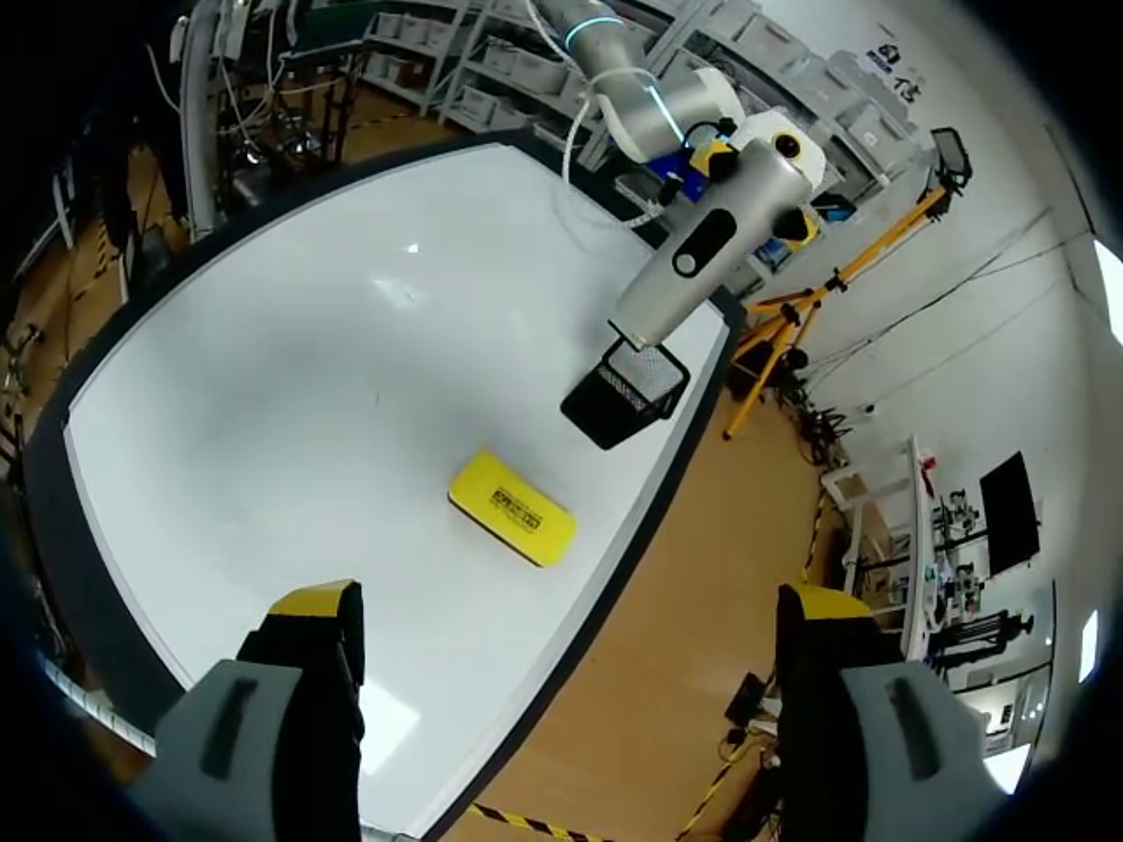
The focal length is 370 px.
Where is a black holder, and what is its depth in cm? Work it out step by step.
Pixel: (653, 385)
Edges: (590, 438), (667, 351)
Size in the image = √((667 - 590)² + (438 - 351)²) = 116 px
Actual size ≈ 11.9 cm
Depth = focal length · actual size / size in the image = 370 · 11.9 / 116 = 38.0 cm
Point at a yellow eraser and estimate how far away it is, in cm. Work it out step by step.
Pixel: (488, 492)
Edges: (462, 471), (566, 550)
Size in the image = √((566 - 462)² + (550 - 471)²) = 131 px
Actual size ≈ 10.9 cm
Depth = focal length · actual size / size in the image = 370 · 10.9 / 131 = 30.8 cm
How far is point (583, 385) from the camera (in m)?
0.396
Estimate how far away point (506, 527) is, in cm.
28.9
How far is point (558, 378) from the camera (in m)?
0.402
